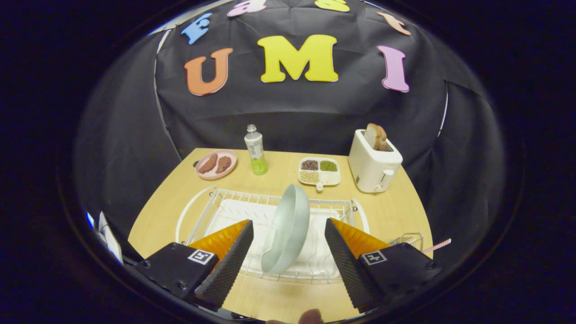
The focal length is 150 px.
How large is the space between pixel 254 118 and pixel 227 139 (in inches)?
8.68

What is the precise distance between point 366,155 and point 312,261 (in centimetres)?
37.9

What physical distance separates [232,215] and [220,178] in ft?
0.745

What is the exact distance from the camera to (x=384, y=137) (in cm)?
39.3

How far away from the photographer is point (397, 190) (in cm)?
45.3

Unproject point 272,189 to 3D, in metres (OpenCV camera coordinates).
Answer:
(-0.070, 0.091, 0.494)

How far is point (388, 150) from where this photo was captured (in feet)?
1.338

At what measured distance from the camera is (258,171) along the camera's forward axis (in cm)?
55.2

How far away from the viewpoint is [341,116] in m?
0.626

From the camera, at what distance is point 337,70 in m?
0.477

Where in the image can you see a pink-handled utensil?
[439, 246]

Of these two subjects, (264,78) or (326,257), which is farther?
(264,78)

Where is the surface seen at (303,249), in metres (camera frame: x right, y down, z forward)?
(0.028, 0.239, 0.305)

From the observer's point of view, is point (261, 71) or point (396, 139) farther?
point (396, 139)

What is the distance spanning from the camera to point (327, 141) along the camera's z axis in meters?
0.723

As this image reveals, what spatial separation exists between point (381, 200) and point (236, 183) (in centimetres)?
53.9

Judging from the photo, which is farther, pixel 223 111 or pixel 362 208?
pixel 223 111

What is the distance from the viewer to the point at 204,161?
24.28 inches

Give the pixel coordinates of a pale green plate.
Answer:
[288,229]

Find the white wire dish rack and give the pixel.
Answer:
(211,204)

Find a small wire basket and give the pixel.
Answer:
(409, 240)
